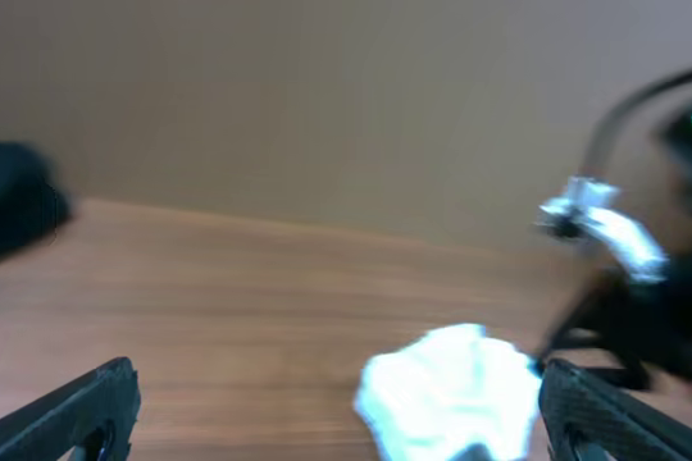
- What forward distance along the gripper's axis separates the fingertips from the cloth at (446,405) (mm)? Say it as you would aloud.
- One hundred sixty-three millimetres
- gripper has to go right for the cloth at (446,405)?
- Yes
- State the up/down offset of the cloth at (446,405) from the gripper's pointing line in the gripper's frame. Report lengths in mm. Say it as you would aloud.
- Down by one hundred ninety-five millimetres
